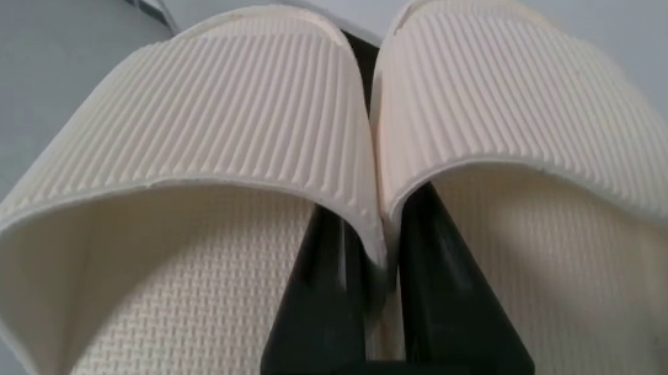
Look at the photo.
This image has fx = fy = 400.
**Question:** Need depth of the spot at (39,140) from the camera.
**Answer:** Around 142.2 centimetres.

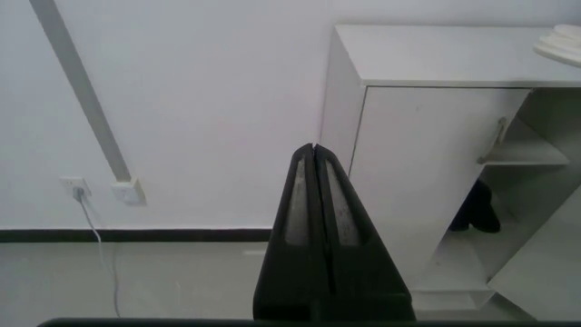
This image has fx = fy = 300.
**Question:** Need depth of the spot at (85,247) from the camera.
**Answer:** Around 113.2 centimetres.

